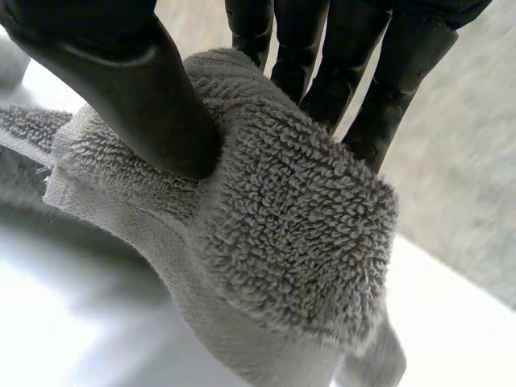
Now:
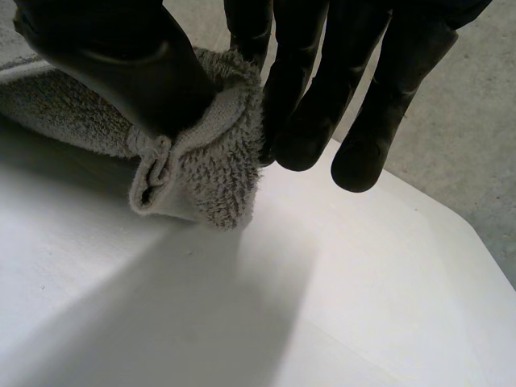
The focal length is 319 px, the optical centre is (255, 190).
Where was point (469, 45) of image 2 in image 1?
out of view
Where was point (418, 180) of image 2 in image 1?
[508, 296]
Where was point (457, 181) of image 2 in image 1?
out of view
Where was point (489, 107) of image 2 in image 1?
out of view
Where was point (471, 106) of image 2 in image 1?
out of view
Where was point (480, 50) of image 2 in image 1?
out of view
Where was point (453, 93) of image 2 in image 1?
out of view
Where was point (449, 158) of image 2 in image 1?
out of view
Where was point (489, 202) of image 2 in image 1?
out of view
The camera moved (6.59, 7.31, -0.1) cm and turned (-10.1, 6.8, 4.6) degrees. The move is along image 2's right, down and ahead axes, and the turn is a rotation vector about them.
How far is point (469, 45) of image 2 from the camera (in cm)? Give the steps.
Same point in image 1: out of view, so can't triangulate
Depth by eye ~ 56.3 cm
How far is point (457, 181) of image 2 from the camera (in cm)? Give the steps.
Same point in image 1: out of view, so can't triangulate
Depth by eye ~ 63.8 cm
